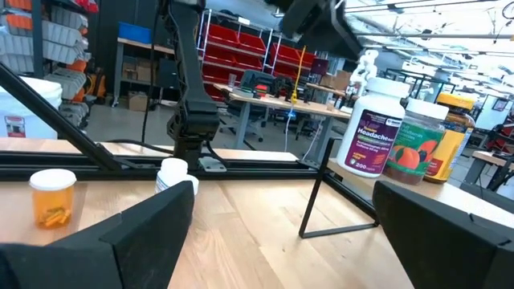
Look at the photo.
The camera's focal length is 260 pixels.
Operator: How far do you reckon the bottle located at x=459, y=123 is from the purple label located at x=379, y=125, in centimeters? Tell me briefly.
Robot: Close to 15.2 centimeters.
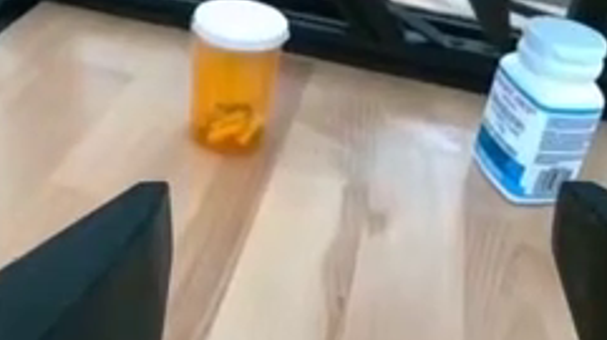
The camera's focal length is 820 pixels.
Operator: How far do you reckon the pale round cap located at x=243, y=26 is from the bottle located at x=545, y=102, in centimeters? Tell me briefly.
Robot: Close to 14.4 centimeters.
